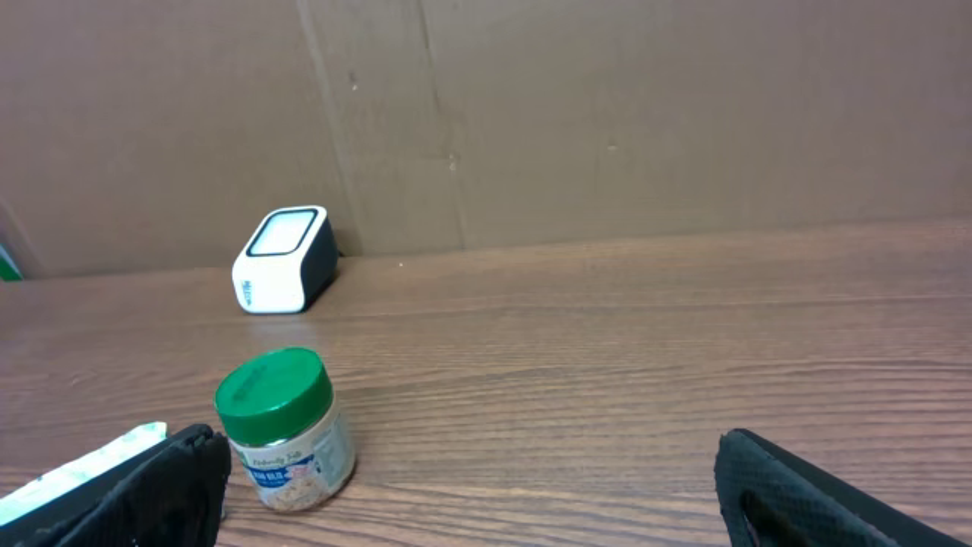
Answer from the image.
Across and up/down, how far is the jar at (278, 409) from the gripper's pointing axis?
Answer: Move 11.6cm to the left and 11.6cm down.
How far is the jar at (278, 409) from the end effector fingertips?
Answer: It's 22.1cm.
